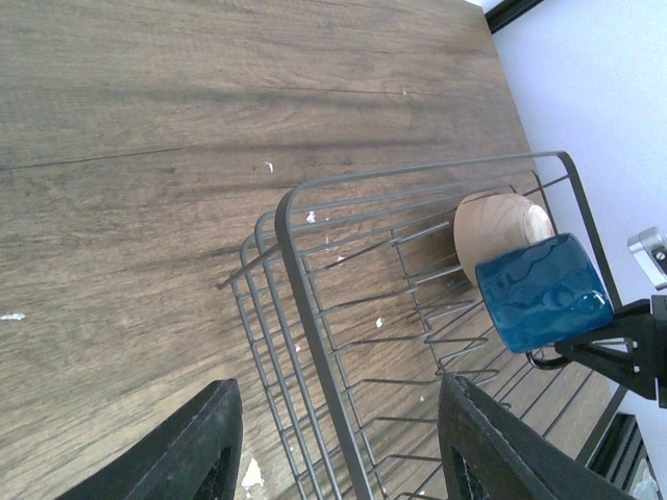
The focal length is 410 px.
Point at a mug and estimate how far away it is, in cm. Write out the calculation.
Position in the image: (545, 297)
Opposite edges: (527, 247), (560, 340)
Apparent span = √((560 - 527)² + (340 - 247)²) = 99 px
True span ≈ 8.1 cm
Depth = focal length · true span / apparent span = 410 · 8.1 / 99 = 33.5 cm
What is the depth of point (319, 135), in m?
0.370
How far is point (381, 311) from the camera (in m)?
0.371
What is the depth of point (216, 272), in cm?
27.8
